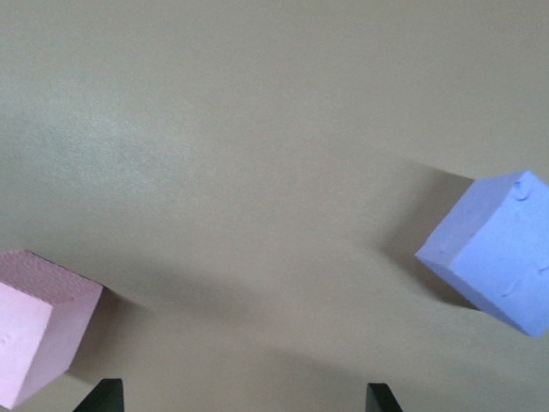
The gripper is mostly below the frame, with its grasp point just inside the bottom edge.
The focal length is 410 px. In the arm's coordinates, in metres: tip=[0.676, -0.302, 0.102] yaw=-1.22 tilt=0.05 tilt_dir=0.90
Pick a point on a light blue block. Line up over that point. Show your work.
Light blue block: pixel (517, 250)
Spot straight below the gripper: (260, 335)
Error right in the image ≈ 0.132 m
Error up in the image ≈ 0.056 m
Image right, in the arm's axes = (cos(yaw), sin(yaw)) = (cos(-1.22), sin(-1.22)) = (0.344, -0.939)
Image up, in the arm's axes = (-sin(yaw), cos(yaw)) = (0.939, 0.344)
Move = error right · image right + error up · image up = 0.132 · (0.344, -0.939) + 0.056 · (0.939, 0.344) = (0.098, -0.105) m
New position = tip + move = (0.676, -0.302) + (0.098, -0.105) = (0.774, -0.407) m
Distance to move = √(0.098² + (-0.105)²) = 0.144 m
Lined up already (within 0.02 m)? 0.144 ≥ 0.02, so no
